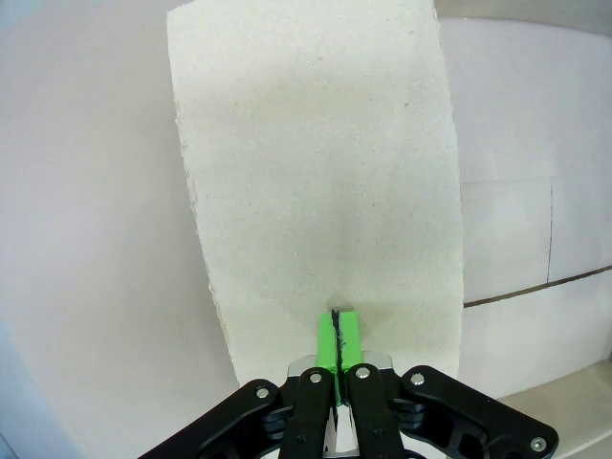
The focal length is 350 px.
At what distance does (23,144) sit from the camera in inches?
9.72

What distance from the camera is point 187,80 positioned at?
122 mm

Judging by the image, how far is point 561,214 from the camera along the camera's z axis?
0.763ft

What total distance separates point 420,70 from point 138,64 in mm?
215

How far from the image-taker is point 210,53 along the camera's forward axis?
118 millimetres

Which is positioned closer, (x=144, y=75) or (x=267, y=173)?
(x=267, y=173)

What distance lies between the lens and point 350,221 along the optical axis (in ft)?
0.440

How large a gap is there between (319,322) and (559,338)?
0.280m

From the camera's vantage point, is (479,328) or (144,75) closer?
(144,75)

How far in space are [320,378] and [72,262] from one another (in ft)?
0.926

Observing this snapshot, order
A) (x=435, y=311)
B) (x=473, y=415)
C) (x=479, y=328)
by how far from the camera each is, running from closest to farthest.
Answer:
1. (x=473, y=415)
2. (x=435, y=311)
3. (x=479, y=328)

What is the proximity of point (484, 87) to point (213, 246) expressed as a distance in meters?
0.216

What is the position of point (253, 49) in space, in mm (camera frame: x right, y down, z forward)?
(-19, -69, 117)

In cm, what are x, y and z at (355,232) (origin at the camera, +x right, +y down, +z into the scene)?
(2.0, 0.0, 13.5)

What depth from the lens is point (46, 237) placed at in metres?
0.269

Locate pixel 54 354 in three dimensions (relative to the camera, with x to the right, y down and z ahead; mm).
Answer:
(-288, 140, 309)

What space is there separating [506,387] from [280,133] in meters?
0.322

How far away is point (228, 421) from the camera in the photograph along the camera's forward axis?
0.084m

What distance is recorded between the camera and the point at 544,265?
246 mm

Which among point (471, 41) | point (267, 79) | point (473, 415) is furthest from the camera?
point (471, 41)

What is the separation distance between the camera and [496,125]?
8.67 inches

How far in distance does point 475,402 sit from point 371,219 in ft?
0.254

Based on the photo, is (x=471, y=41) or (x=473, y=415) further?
(x=471, y=41)
